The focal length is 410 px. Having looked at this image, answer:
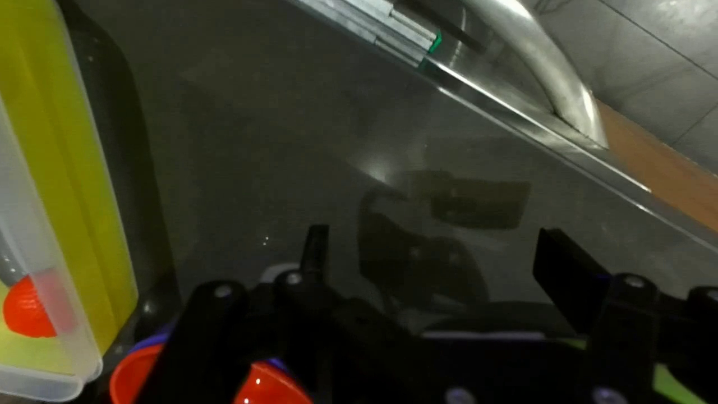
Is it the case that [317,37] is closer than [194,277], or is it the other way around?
[317,37]

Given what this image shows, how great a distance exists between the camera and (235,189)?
0.242 meters

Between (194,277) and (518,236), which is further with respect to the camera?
(194,277)

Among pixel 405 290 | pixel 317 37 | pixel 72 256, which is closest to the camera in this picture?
pixel 317 37

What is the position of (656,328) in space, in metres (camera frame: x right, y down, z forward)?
(0.066, 0.028, 0.092)

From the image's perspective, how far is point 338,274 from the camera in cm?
26.6

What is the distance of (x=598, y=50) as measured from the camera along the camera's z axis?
1.115 m

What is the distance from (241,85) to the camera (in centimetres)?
20.6

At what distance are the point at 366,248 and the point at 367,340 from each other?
16.7 cm

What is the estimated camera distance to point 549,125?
224 mm

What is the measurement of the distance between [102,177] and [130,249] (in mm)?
66

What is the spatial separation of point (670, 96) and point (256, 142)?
1351 mm

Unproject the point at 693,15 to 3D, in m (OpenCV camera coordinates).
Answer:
(0.855, -0.478, 1.056)

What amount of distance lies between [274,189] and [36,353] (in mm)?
186

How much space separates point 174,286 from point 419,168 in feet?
0.640

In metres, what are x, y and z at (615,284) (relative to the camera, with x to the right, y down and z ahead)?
(0.073, 0.023, 0.118)

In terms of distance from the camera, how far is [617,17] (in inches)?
42.18

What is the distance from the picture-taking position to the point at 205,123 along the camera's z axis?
0.220 metres

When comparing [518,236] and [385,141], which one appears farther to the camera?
[518,236]

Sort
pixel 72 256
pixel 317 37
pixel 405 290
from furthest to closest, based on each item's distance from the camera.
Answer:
1. pixel 405 290
2. pixel 72 256
3. pixel 317 37

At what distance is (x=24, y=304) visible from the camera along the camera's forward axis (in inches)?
9.77

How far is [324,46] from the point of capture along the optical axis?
0.626ft

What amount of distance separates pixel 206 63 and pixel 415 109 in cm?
10.5
